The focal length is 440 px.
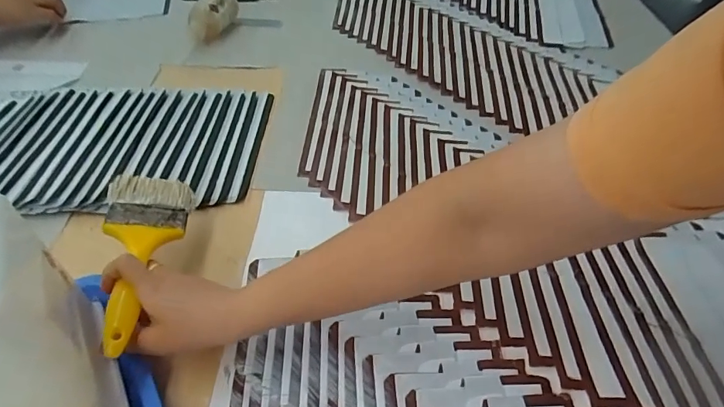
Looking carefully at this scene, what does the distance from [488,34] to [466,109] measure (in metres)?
0.22

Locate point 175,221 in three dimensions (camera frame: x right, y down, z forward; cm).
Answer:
(-18.5, 1.8, 43.6)

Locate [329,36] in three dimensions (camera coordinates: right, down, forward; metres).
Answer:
(-0.060, -0.304, 0.802)

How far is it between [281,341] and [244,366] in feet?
0.12

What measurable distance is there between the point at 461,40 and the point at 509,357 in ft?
1.85

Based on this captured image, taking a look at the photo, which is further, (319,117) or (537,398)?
(319,117)

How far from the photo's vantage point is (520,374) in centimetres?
38.1

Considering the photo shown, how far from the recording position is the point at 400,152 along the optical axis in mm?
579

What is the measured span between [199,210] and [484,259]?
1.157ft

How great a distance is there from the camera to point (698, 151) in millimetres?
204

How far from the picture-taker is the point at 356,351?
0.39 meters

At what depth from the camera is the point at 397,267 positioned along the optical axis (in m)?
0.32

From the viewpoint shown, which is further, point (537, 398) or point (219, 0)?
point (219, 0)

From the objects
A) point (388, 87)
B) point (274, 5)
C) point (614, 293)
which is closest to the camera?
point (614, 293)

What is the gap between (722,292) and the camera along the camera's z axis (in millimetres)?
420

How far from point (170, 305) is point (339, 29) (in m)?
0.63

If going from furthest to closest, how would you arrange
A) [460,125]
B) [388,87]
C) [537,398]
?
1. [388,87]
2. [460,125]
3. [537,398]

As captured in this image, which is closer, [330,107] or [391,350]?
[391,350]

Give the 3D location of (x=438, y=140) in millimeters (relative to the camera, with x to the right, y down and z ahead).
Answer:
(103, -85, 594)

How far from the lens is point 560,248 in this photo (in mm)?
287

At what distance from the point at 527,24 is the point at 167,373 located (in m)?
0.79

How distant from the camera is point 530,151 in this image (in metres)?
0.29

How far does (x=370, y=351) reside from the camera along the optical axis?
0.39 meters
